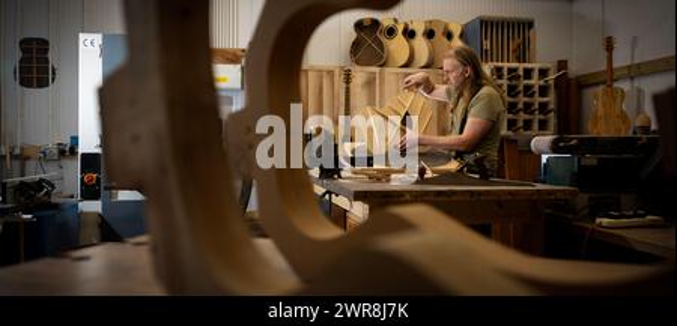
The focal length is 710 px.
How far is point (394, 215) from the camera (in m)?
2.524
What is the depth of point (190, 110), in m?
2.645
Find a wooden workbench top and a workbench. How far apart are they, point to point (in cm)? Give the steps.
Wooden workbench top: pixel (441, 191), depth ~ 466.4 cm
Workbench: pixel (458, 205), depth ~ 477.9 cm
Gap across the image ~ 15.9 cm
Depth gap = 477.9 - 466.4 = 11.5 cm
Straight-line distance = sqrt(gap across the image**2 + depth gap**2) = sqrt(15.9**2 + 11.5**2) = 19.6 cm
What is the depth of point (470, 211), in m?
4.814
